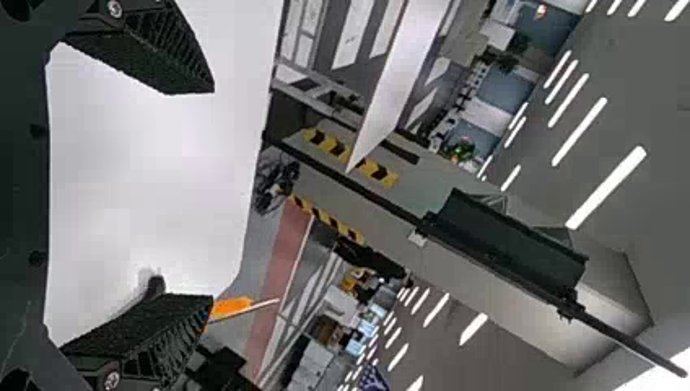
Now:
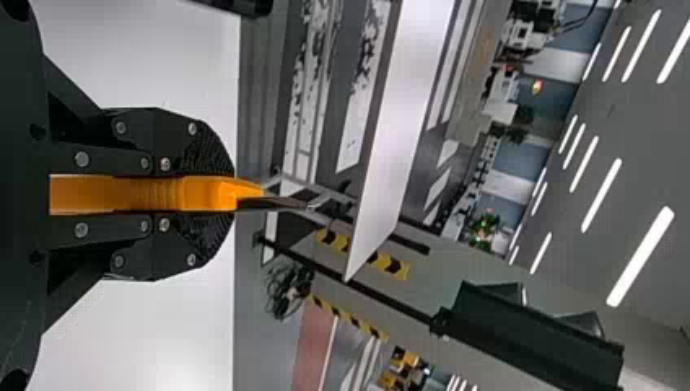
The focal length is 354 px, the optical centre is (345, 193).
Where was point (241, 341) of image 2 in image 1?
hidden
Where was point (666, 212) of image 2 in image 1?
[638, 151]
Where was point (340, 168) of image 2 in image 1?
[337, 65]
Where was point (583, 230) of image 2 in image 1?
[554, 164]
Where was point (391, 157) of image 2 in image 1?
[411, 44]
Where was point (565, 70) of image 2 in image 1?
[568, 1]
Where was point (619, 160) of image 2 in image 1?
[604, 99]
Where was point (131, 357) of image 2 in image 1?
[163, 190]
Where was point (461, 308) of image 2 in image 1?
[451, 211]
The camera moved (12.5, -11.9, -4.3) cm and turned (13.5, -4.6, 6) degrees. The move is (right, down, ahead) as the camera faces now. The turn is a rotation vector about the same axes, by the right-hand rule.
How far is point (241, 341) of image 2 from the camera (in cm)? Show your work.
In image 1: hidden, so can't triangulate
Depth ≈ 246.1 cm
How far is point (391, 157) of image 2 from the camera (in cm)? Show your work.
In image 1: (411, 44)
Lens distortion: small
With the camera's turn undone = (411, 44) rotated by (-13.5, 4.6, -6) degrees = (424, 126)
Parallax in x = 424 - 391 = 33 px
Pixels from centre = 424 - 345 = 79 px
Depth = (focal length * move right - pixels from centre * move ahead) / parallax = (354 * 12.5 - 79 * (-4.3)) / 33 = (4425 - (-339.7)) / 33 = 4764.7 / 33 = 144.4 cm
